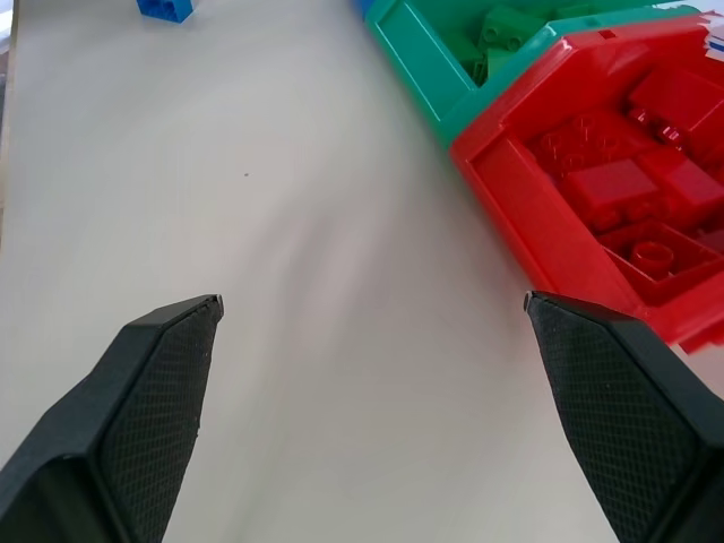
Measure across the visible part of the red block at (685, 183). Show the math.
True size ≈ 3.7 cm
Opposite edges: (665, 147), (706, 219)
Size in the image = √((706 − 665)² + (219 − 147)²) = 83 px
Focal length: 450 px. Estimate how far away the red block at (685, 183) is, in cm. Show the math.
Distance = focal length × true size ÷ size in the image = 450 × 3.7 ÷ 83 = 20.1 cm
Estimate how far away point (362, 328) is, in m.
0.193
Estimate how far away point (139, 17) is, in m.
0.320
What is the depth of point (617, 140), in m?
0.200
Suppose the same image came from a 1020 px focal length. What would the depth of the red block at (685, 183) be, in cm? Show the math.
Distance = focal length × true size ÷ size in the image = 1020 × 3.7 ÷ 83 = 45.5 cm
